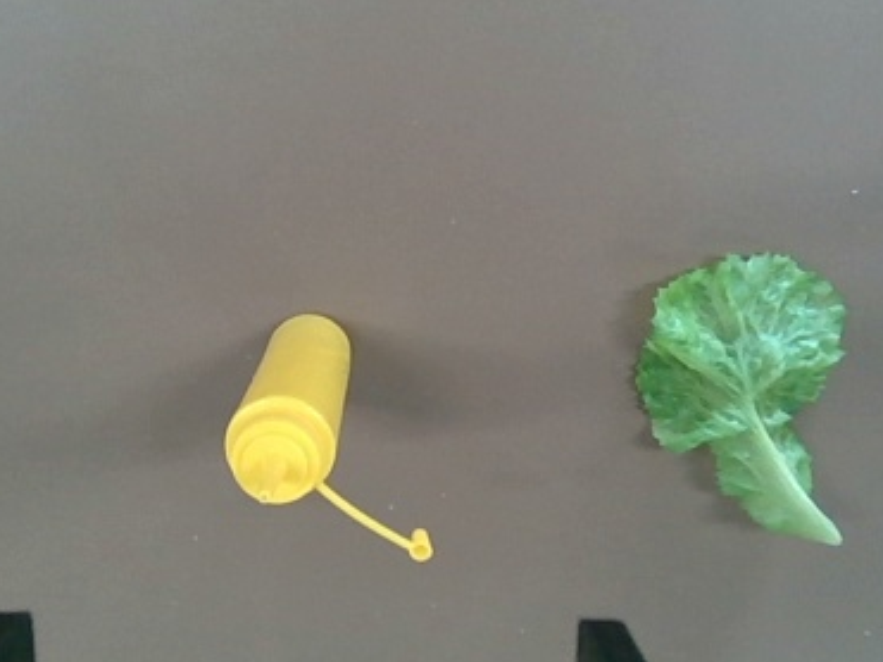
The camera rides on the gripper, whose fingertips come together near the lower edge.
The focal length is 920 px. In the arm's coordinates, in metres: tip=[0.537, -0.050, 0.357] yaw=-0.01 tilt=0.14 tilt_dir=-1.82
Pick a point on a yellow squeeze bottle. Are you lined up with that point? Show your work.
Yellow squeeze bottle: at (282, 432)
Spot straight below the gripper: (369, 251)
Offset right in the image ≈ -0.033 m
Offset up in the image ≈ -0.047 m
Image right, in the arm's axes = (cos(yaw), sin(yaw)) = (cos(-0.01), sin(-0.01)) = (1.000, -0.010)
Image up, in the arm's axes = (-sin(yaw), cos(yaw)) = (0.010, 1.000)
Move = offset right · image right + offset up · image up = -0.033 · (1.000, -0.010) + (-0.047) · (0.010, 1.000) = (-0.033, -0.047) m
Goal = tip + move = (0.537, -0.050) + (-0.033, -0.047) = (0.504, -0.097) m
Length of the move = √((-0.033)² + (-0.047)²) = 0.057 m
Lined up (within 0.02 m)? 0.057 ≥ 0.02, so no
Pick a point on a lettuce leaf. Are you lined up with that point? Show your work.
Lettuce leaf: at (741, 348)
Spot straight below the gripper: (369, 251)
Offset right in the image ≈ 0.204 m
Offset up in the image ≈ -0.051 m
Image right, in the arm's axes = (cos(yaw), sin(yaw)) = (cos(-0.01), sin(-0.01)) = (1.000, -0.010)
Image up, in the arm's axes = (-sin(yaw), cos(yaw)) = (0.010, 1.000)
Move = offset right · image right + offset up · image up = 0.204 · (1.000, -0.010) + (-0.051) · (0.010, 1.000) = (0.203, -0.053) m
Goal = tip + move = (0.537, -0.050) + (0.203, -0.053) = (0.740, -0.103) m
Length of the move = √(0.203² + (-0.053)²) = 0.210 m
Lined up (within 0.02 m)? 0.210 ≥ 0.02, so no
